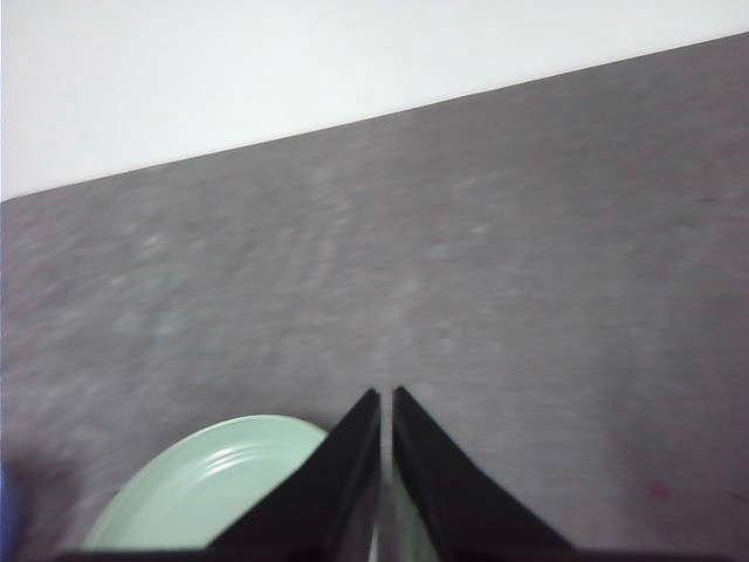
- the green plate at (193, 491) side relative to gripper (left/right): left
